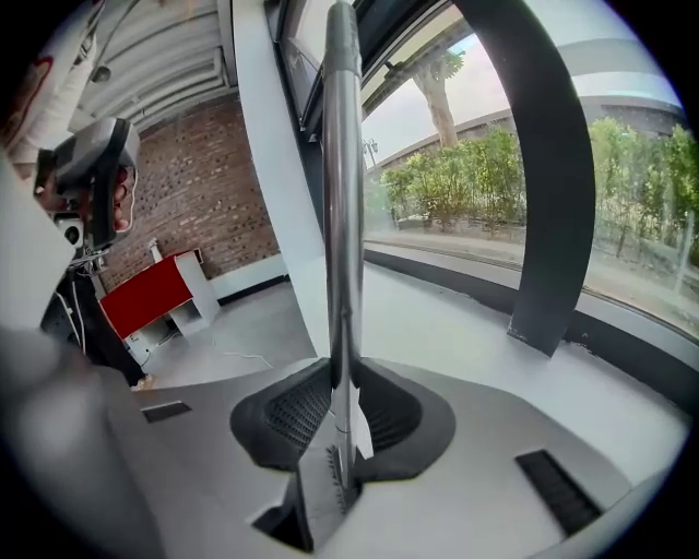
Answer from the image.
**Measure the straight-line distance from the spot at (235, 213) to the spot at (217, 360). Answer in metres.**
1.49

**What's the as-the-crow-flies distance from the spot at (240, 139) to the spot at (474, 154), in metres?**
2.26

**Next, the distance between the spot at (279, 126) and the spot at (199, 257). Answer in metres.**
1.67

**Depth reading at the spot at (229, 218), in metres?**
1.55

